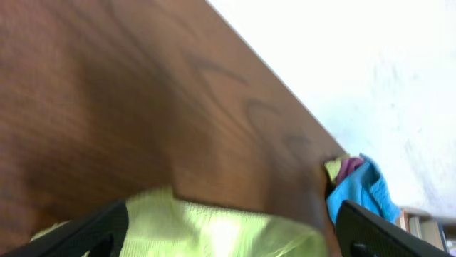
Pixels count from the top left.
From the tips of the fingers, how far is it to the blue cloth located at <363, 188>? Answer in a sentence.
The distance separating the blue cloth located at <363, 188> from the fingertips is 42 centimetres.

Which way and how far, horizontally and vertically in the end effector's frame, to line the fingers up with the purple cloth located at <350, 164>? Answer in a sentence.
The sideways and vertical offset from the gripper's axis to the purple cloth located at <350, 164> is 25 centimetres right and 20 centimetres down.

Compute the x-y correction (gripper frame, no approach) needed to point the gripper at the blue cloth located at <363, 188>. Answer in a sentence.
Aligning the claw with the blue cloth located at <363, 188> in the end effector's frame takes 25 centimetres right and 21 centimetres down.

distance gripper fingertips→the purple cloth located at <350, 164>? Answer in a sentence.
The Euclidean distance from the gripper fingertips to the purple cloth located at <350, 164> is 45 centimetres.

